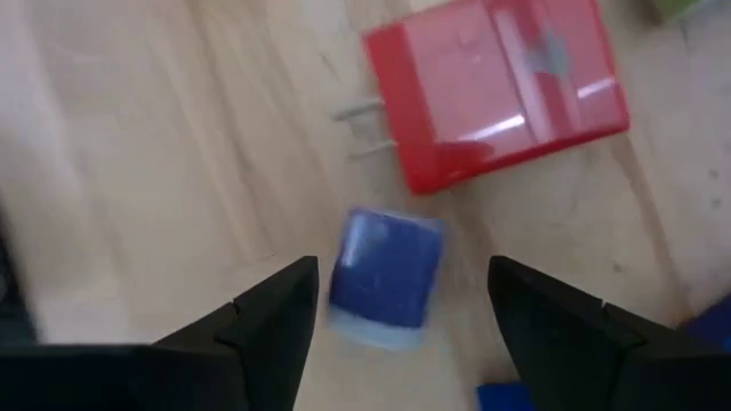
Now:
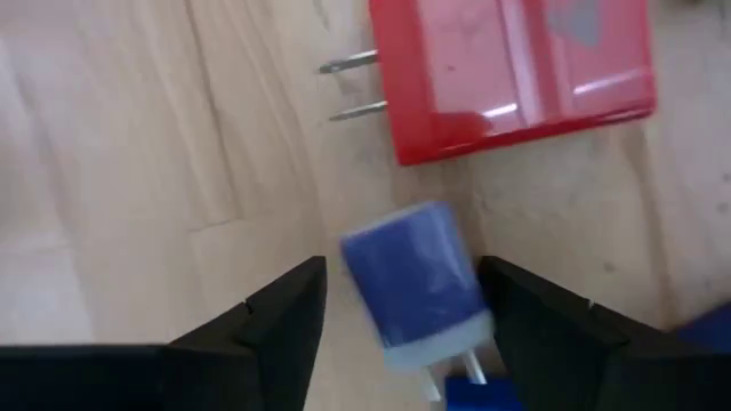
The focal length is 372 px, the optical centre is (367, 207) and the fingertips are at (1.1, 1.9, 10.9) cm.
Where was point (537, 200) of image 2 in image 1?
[542, 213]
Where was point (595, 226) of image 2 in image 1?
[599, 230]
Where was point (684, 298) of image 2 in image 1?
[693, 291]
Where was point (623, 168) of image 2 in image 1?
[617, 174]
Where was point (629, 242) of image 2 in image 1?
[633, 242]
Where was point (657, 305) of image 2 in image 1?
[668, 300]
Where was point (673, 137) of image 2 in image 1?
[659, 143]
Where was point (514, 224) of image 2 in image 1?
[523, 237]
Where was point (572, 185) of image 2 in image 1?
[572, 195]
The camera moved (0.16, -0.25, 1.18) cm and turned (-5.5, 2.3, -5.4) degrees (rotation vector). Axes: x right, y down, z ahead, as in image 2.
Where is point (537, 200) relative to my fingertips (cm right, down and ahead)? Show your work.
Match in image 1: (542, 213)
Lens distortion: small
Without the rotation = (542, 213) rotated by (5.5, -2.3, 5.4) degrees = (525, 193)
Parallax in x = 525 - 537 = -12 px
Pixels from centre = 525 - 367 = 158 px
Depth = (focal length · move right - pixels from centre · move ahead) / parallax = (372 · 0.16 - 158 · 1.18) / (-12) = (59.52 - 186.44) / (-12) = -126.92 / (-12) = 10.6 cm
Right of the camera = (x - centre x) · depth / focal length = (537 - 367) · 10.6 / 372 = 4.8 cm
Down from the camera = (y - centre y) · depth / focal length = (200 - 207) · 10.6 / 372 = -0.2 cm
From the fingertips = (right, down, depth) - fingertips = (4.8, -0.2, 10.6) - (1.1, 1.9, 10.9) = (3.7, -2.1, -0.3) cm
Between the fingers? no
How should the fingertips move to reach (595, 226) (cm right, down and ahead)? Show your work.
Match in image 1: (599, 230)
Lens distortion: small
Without the rotation = (599, 230) rotated by (5.5, -2.3, 5.4) degrees = (576, 215)
Parallax in x = 576 - 595 = -19 px
Pixels from centre = 576 - 367 = 209 px
Depth = (focal length · move right - pixels from centre · move ahead) / parallax = (372 · 0.16 - 209 · 1.18) / (-19) = (59.52 - 246.62) / (-19) = -187.1 / (-19) = 9.8 cm
Right of the camera = (x - centre x) · depth / focal length = (595 - 367) · 9.8 / 372 = 6.0 cm
Down from the camera = (y - centre y) · depth / focal length = (226 - 207) · 9.8 / 372 = 0.5 cm
From the fingertips = (right, down, depth) - fingertips = (6.0, 0.5, 9.8) - (1.1, 1.9, 10.9) = (4.9, -1.4, -1.1) cm
Between the fingers? no
